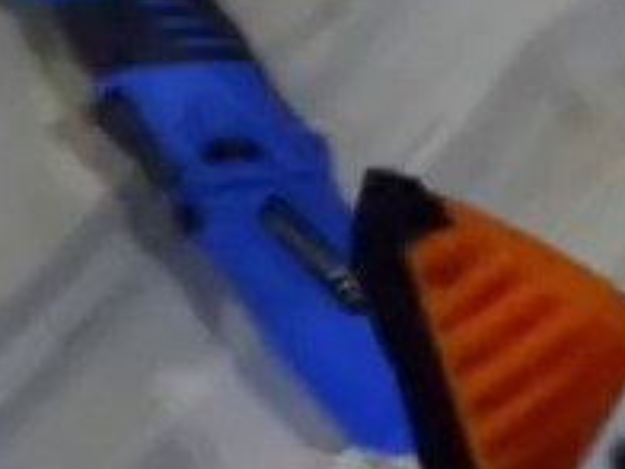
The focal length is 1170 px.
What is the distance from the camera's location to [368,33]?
412 millimetres

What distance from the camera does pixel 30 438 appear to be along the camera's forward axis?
1.174 ft

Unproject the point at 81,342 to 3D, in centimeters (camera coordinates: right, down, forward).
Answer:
(-7.3, 3.5, 36.5)

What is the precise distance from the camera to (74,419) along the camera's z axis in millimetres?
364

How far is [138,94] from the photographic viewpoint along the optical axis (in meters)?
0.340

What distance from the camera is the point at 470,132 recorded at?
1.412ft

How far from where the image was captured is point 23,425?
0.357 meters

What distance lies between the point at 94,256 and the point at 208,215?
0.147 feet

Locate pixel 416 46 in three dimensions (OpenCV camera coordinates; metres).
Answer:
(0.035, -0.066, 0.421)

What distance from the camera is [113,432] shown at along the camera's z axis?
370 millimetres

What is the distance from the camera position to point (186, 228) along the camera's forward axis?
35.5 cm

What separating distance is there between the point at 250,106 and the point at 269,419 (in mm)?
109
